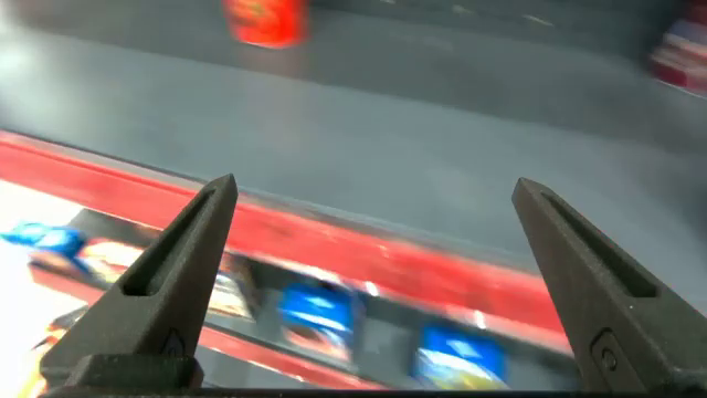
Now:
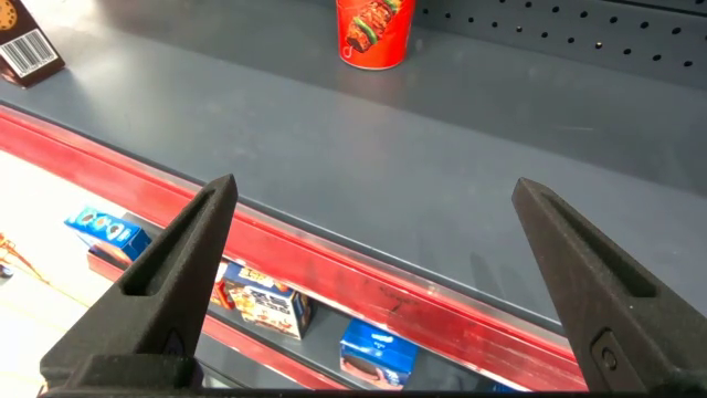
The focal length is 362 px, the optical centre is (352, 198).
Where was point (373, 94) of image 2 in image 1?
[274, 68]
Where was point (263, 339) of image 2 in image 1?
[214, 325]
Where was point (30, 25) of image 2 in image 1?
out of view
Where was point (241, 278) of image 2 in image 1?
hidden
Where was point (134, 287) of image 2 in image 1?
on the gripper
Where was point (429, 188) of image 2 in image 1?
[319, 140]
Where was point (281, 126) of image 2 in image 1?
[185, 101]
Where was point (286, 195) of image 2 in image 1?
[188, 157]
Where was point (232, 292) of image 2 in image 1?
hidden
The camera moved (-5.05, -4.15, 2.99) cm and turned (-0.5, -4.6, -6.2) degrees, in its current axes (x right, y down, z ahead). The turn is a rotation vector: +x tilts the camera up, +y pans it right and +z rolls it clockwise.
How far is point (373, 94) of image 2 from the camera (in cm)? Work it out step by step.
In image 1: (274, 68)
Lens distortion: small
With the camera's turn undone = (274, 68) rotated by (0.5, 4.6, 6.2) degrees = (318, 60)
Disparity in x = 318 - 373 = -55 px
Pixels from centre = 318 - 352 = -34 px
Depth = (focal length · move right - pixels from centre · move ahead) / disparity = (362 · (-5.05) - (-34) · 2.99) / (-55) = (-1828.1 - (-101.66)) / (-55) = -1726.44 / (-55) = 31.4 cm
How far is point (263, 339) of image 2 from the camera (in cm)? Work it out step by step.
In image 1: (214, 325)
Lens distortion: small
With the camera's turn undone = (214, 325) rotated by (0.5, 4.6, 6.2) degrees = (234, 304)
Disparity in y = 304 - 339 = -35 px
Pixels from centre = 304 - 198 = 106 px
Depth = (focal length · move down - pixels from centre · move ahead) / disparity = (362 · (-4.15) - 106 · 2.99) / (-35) = (-1502.3 - 316.94) / (-35) = -1819.24 / (-35) = 52.0 cm
